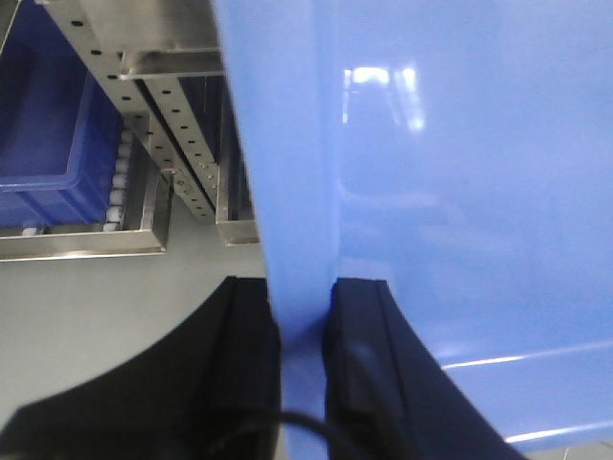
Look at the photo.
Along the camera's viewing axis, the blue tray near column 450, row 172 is 16.1 cm out.
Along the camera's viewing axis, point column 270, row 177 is 8.5 cm out.
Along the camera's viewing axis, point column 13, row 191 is 77.1 cm out.
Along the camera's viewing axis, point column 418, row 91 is 14.5 cm out.
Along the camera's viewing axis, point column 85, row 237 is 92.8 cm out.
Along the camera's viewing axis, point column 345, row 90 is 14.1 cm out.
